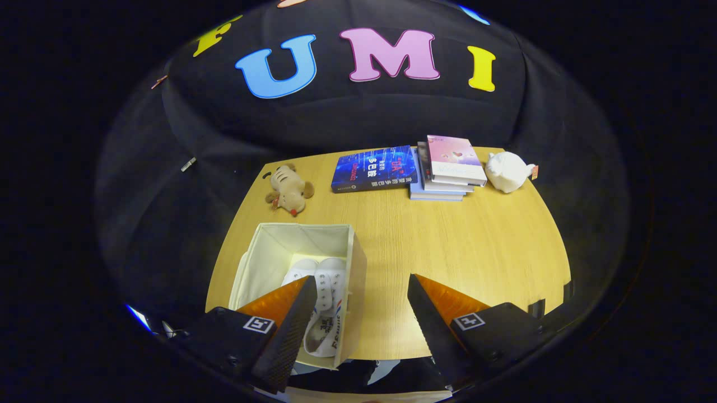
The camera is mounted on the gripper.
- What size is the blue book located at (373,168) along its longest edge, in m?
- 0.272 m
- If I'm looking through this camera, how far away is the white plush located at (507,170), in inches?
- 16.6 in
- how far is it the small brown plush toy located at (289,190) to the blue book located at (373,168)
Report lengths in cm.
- 27.9 cm
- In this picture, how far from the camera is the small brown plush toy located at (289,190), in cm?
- 55.4 cm
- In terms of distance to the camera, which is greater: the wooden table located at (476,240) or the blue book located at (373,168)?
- the blue book
